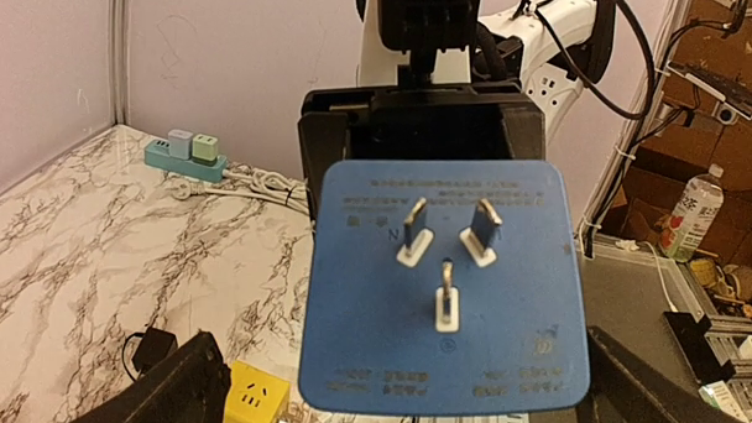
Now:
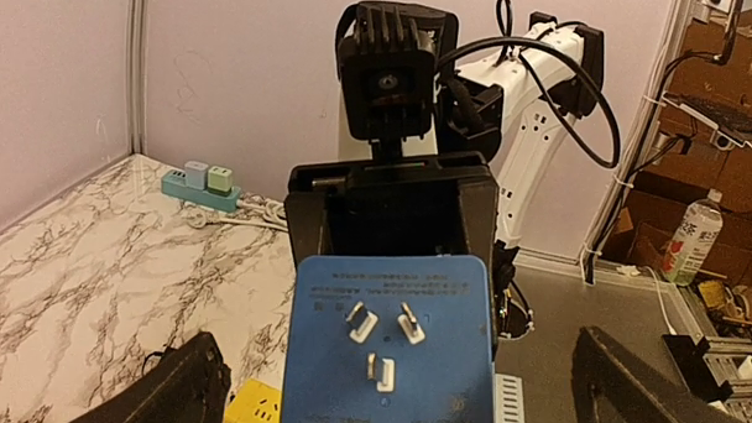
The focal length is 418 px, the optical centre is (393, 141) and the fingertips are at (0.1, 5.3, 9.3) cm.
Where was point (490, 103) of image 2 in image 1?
[510, 52]
